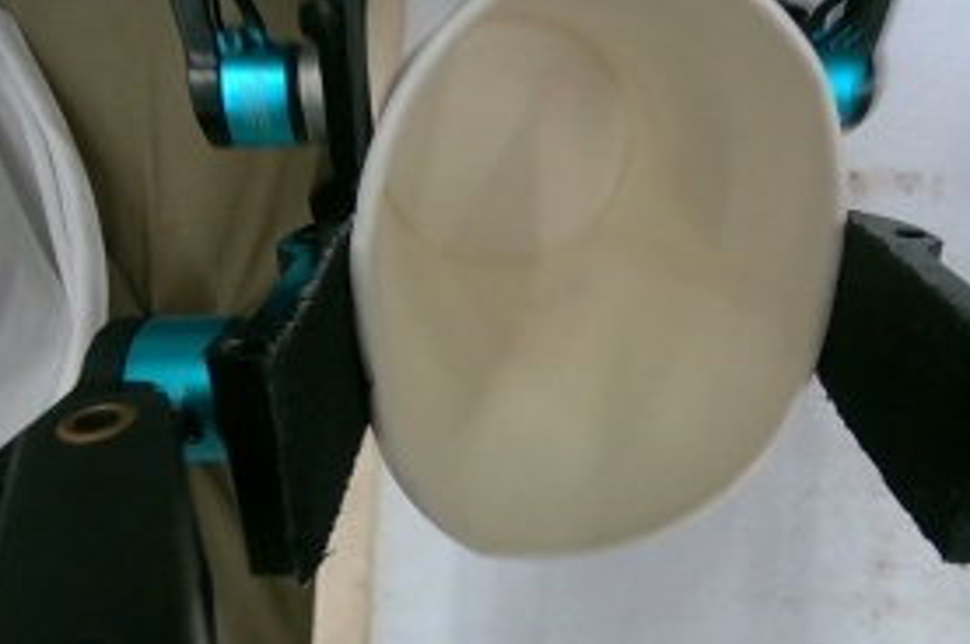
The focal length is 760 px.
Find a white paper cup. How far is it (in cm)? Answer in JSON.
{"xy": [597, 229], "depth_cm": 13.6}
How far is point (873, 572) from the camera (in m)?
0.219
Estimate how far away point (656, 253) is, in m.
0.124
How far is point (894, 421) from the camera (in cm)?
8.7
